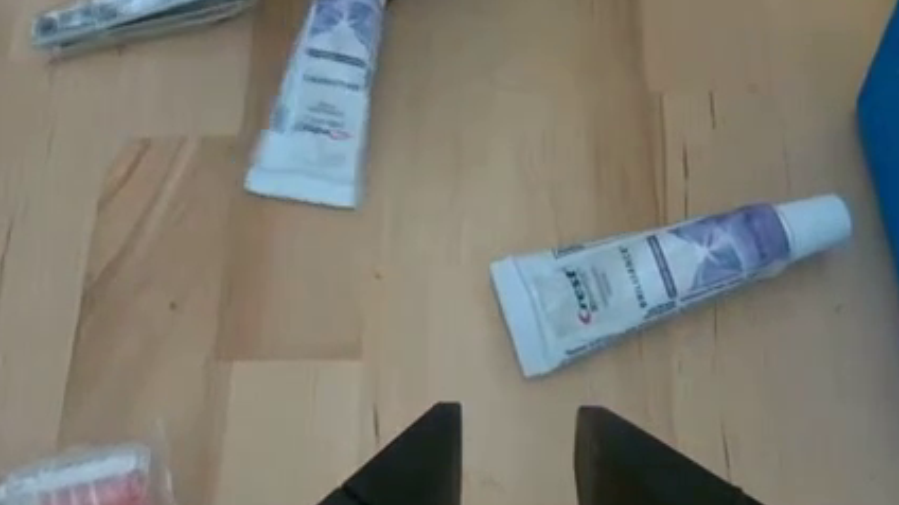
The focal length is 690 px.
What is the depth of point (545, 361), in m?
0.198
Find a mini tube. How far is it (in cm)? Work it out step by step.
Pixel: (584, 293)
Opposite edges: (506, 322), (847, 208)
Apparent size = sqrt((847 - 506)^2 + (322 - 208)^2) = 360 px
Physical size ≈ 10.3 cm
Distance from the camera = focal length * physical size / apparent size = 690 * 10.3 / 360 = 19.7 cm
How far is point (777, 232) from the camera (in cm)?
19.2
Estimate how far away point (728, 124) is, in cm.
22.6
